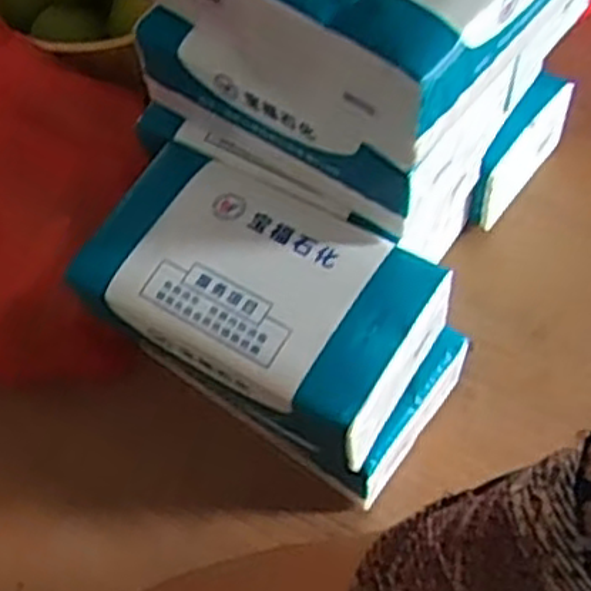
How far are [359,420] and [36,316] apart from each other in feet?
0.613

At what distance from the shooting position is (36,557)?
0.470 meters

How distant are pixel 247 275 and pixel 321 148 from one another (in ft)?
0.214

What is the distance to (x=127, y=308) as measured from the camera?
0.423 m

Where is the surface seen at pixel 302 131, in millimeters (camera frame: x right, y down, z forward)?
(3, -71, 399)

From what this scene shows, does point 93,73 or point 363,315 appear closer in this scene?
point 363,315

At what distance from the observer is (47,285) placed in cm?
46.8

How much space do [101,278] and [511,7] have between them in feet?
0.706

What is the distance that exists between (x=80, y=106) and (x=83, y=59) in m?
0.057

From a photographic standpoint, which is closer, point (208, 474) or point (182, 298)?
point (182, 298)

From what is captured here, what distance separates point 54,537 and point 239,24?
27.5 cm

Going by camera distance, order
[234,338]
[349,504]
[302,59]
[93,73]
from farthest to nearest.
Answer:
[93,73]
[349,504]
[234,338]
[302,59]

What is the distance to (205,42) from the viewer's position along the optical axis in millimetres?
401

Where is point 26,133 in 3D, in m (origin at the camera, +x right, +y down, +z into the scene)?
(-0.142, -0.086, 0.477)

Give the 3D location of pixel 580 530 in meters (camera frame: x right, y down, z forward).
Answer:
(0.074, 0.061, 0.248)

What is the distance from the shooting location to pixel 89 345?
1.572 ft

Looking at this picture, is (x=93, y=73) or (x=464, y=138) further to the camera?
(x=93, y=73)

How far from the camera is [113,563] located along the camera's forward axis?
47.2 cm

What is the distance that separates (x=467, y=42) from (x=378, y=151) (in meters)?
0.058

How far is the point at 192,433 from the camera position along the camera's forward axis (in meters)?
0.483

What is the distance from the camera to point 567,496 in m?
0.256

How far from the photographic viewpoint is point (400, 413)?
0.444 m

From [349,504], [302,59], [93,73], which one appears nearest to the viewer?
[302,59]
